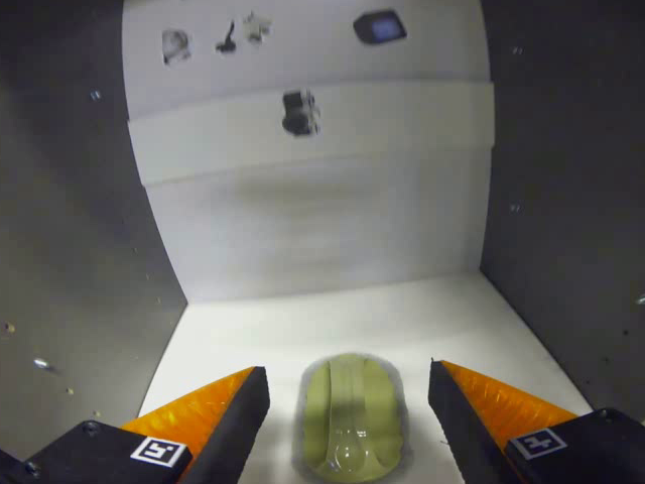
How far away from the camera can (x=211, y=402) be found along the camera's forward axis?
4.26 inches

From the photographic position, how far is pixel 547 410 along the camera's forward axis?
0.079m

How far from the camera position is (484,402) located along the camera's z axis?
9.6 cm

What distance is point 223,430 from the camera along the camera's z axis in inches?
3.56

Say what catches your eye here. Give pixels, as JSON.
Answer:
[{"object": "cabinet floor", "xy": [400, 320]}]
